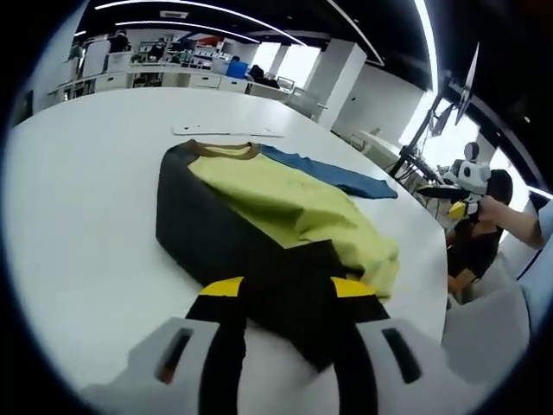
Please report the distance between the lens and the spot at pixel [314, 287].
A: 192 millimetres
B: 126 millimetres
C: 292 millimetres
B
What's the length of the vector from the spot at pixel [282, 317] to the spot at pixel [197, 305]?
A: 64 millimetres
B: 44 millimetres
A
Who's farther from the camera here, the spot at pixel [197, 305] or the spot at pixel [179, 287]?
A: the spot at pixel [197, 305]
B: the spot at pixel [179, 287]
B
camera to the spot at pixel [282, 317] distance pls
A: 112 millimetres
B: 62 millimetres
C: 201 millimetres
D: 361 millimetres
A
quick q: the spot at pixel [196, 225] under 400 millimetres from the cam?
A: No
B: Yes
B
